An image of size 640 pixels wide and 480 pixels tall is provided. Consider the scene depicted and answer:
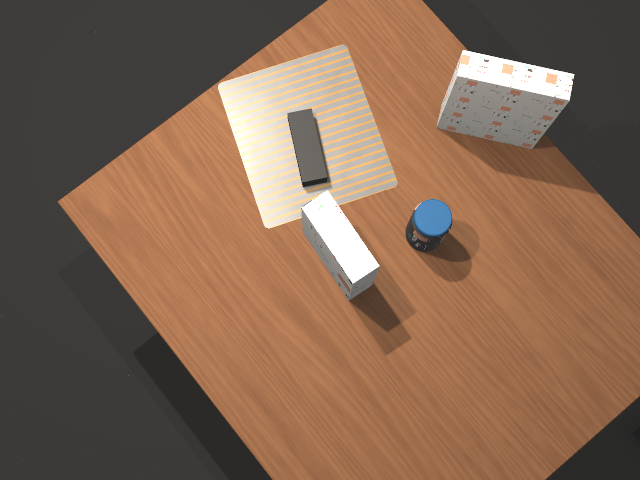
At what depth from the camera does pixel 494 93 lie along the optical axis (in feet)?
5.258

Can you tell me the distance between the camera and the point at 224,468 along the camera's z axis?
2372 mm

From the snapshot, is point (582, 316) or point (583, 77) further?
point (583, 77)

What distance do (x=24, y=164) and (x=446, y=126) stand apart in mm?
1376

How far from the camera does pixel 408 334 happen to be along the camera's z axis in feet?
5.726

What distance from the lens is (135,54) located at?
263.5 centimetres

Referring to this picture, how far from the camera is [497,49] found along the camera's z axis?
8.675 ft

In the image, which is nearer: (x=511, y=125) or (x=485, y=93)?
(x=485, y=93)

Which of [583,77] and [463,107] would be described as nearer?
[463,107]

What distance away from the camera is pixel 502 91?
1586mm

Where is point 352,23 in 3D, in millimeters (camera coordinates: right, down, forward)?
(72, -482, 1892)

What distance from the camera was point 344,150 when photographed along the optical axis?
71.99 inches

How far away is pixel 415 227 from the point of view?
166.0cm

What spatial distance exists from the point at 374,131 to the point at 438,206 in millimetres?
276

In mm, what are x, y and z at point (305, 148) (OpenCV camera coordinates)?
(-31, -193, 1790)

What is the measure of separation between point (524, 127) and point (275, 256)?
575mm

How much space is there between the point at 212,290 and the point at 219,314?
0.172ft

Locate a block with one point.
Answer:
(307, 147)
